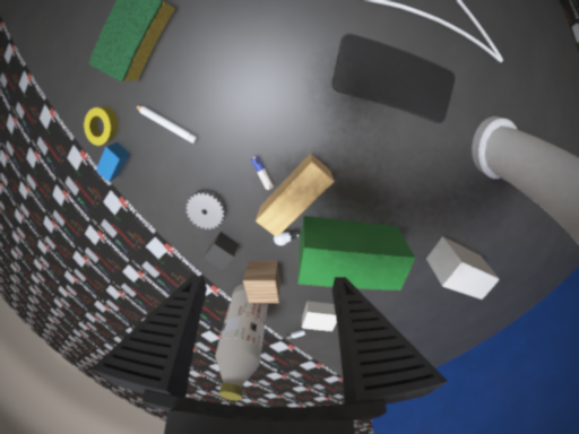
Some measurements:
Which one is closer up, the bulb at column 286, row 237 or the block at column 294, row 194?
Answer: The block
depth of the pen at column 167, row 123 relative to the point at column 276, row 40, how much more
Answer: 0.04 m
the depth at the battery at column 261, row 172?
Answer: 0.31 m
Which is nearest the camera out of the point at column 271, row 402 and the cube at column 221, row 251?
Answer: The cube at column 221, row 251
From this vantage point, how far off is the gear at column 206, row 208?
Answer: 0.33 m
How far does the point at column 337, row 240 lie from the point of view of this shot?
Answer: 0.30 m
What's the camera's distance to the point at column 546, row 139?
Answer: 0.26 m
